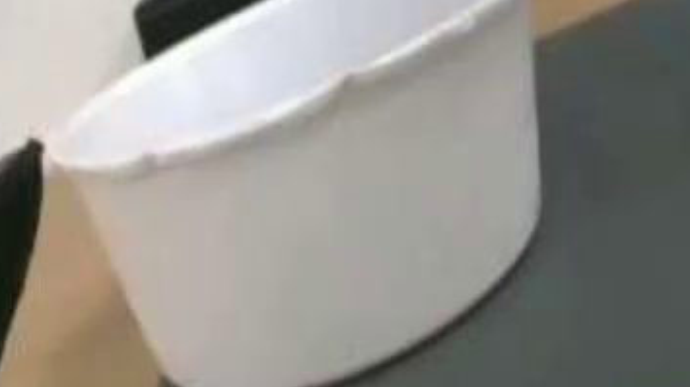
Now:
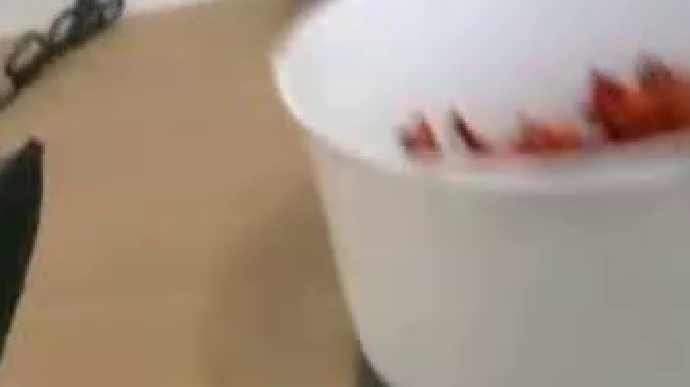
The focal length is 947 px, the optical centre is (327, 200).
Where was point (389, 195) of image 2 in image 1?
[128, 200]
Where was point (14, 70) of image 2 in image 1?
out of view
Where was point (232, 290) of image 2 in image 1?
[60, 370]
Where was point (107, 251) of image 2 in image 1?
out of view
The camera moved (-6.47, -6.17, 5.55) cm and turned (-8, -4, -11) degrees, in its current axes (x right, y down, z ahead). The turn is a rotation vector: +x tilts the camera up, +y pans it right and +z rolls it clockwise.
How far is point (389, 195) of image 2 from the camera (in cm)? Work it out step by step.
Match in image 1: (128, 200)
Lens distortion: small
Corrected for the turn = (128, 200) rotated by (8, 4, 11) degrees = (210, 37)
Disparity in x = 210 - 389 = -179 px
Pixels from centre = 210 - 327 = -117 px
Depth = (focal length × move right - pixels from centre × move ahead) / disparity = (947 × (-6.47) - (-117) × 5.55) / (-179) = (-6127.09 - (-649.35)) / (-179) = -5477.74 / (-179) = 30.6 cm
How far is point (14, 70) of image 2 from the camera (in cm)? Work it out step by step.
Match in image 1: out of view, so can't triangulate
Depth ≈ 74.4 cm
